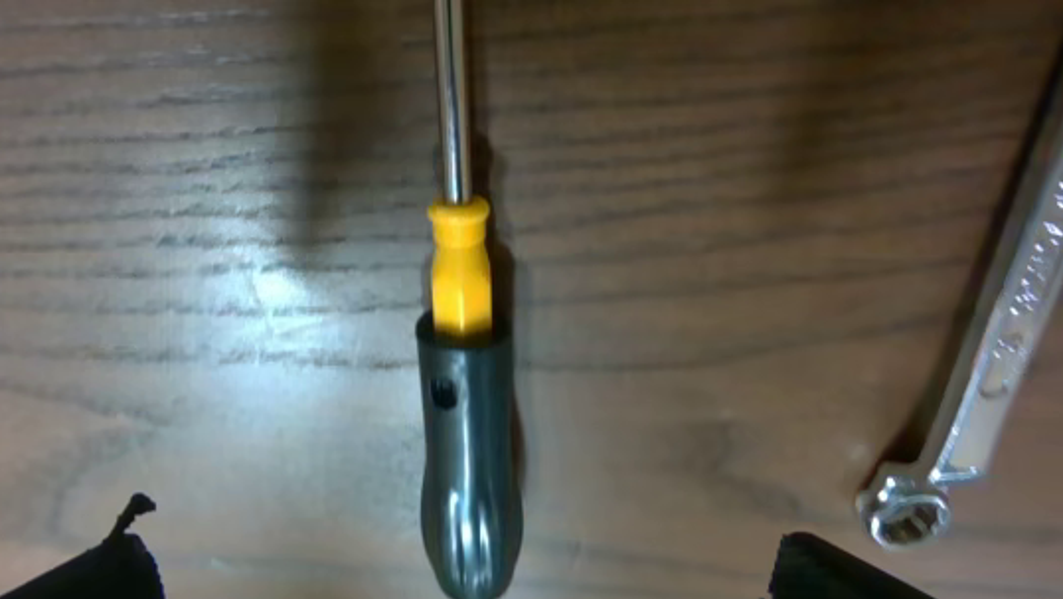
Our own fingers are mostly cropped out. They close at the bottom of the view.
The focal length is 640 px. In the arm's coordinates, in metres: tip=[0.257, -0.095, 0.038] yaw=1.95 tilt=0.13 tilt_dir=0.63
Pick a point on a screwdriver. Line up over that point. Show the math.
Screwdriver: pixel (471, 497)
Where the gripper would land: (452, 436)
Gap right in the image ≈ 0.004 m
Gap up in the image ≈ -0.015 m
Image right, in the arm's axes = (cos(yaw), sin(yaw)) = (cos(1.95), sin(1.95)) = (-0.370, 0.929)
Image up, in the arm's axes = (-sin(yaw), cos(yaw)) = (-0.929, -0.370)
Move = gap right × image right + gap up × image up = 0.004 × (-0.370, 0.929) + (-0.015) × (-0.929, -0.370) = (0.012, 0.009) m
New position = tip + move = (0.257, -0.095) + (0.012, 0.009) = (0.269, -0.086) m
Length of the move = √(0.012² + 0.009²) = 0.015 m
Lined up before moving (within 0.02 m)? 0.015 < 0.02, so yes
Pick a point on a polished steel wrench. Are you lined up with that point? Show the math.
Polished steel wrench: pixel (905, 507)
Where the gripper would land: (452, 436)
Gap right in the image ≈ 0.106 m
Gap up in the image ≈ -0.029 m
Image right, in the arm's axes = (cos(yaw), sin(yaw)) = (cos(1.95), sin(1.95)) = (-0.370, 0.929)
Image up, in the arm's axes = (-sin(yaw), cos(yaw)) = (-0.929, -0.370)
Move = gap right × image right + gap up × image up = 0.106 × (-0.370, 0.929) + (-0.029) × (-0.929, -0.370) = (-0.012, 0.109) m
New position = tip + move = (0.257, -0.095) + (-0.012, 0.109) = (0.245, 0.014) m
Length of the move = √((-0.012)² + 0.109²) = 0.110 m
Lined up (within 0.02 m)? 0.110 ≥ 0.02, so no
